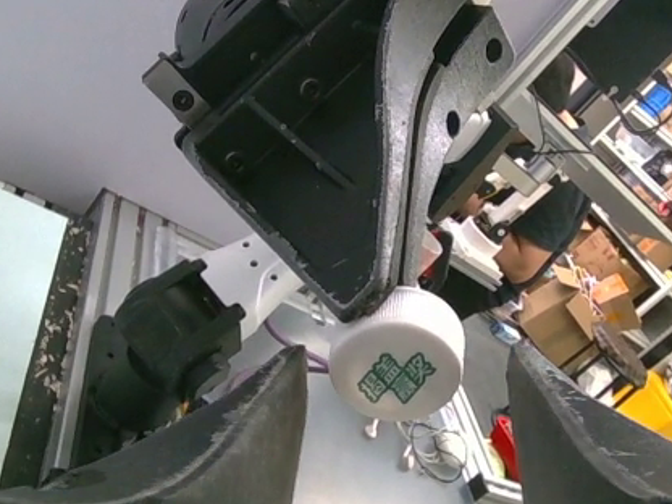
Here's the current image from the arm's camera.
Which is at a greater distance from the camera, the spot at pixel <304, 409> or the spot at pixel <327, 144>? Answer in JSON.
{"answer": "spot at pixel <327, 144>"}

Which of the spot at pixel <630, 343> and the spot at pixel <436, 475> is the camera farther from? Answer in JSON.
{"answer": "spot at pixel <630, 343>"}

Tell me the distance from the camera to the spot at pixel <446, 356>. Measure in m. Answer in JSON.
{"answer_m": 0.13}

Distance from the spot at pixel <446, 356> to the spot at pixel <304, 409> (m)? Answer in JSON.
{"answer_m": 0.03}

